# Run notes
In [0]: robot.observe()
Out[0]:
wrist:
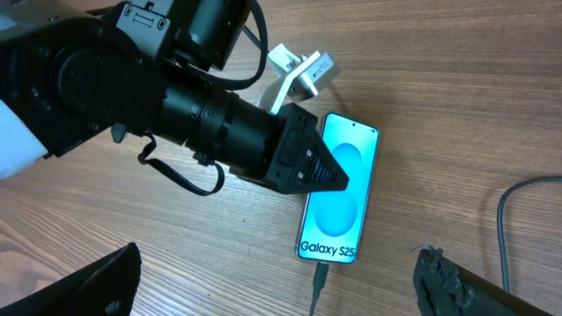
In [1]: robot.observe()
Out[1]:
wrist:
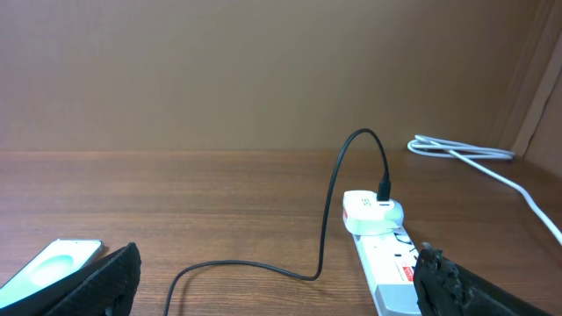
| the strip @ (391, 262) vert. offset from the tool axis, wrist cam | 6.4 in down |
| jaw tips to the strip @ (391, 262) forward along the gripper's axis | 6.4 in |
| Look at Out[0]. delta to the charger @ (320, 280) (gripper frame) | 1.7 in right, then 6.5 in down, then 5.6 in forward |
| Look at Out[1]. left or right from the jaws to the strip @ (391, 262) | right |
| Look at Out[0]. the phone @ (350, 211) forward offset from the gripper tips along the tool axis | 6.7 in |
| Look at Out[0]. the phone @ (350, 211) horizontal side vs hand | right |
